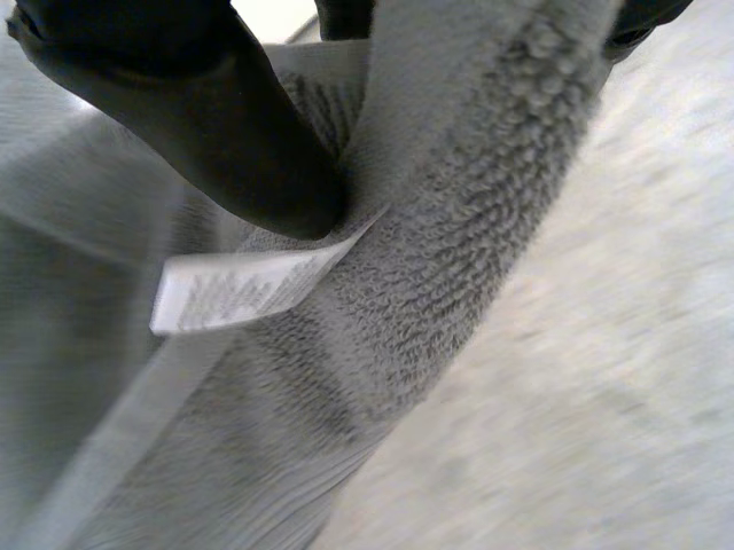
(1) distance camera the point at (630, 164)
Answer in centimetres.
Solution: The camera is 61.5 cm from the point at (630, 164).
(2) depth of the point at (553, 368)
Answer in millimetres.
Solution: I'd say 511 mm.
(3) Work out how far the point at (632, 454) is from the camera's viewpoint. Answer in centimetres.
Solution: I'd estimate 45.1 cm.
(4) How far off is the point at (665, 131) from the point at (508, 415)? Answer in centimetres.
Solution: About 46.0 cm.
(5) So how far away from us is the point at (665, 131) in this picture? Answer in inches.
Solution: The camera is 24.6 in from the point at (665, 131).
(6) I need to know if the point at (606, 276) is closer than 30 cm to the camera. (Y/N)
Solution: N
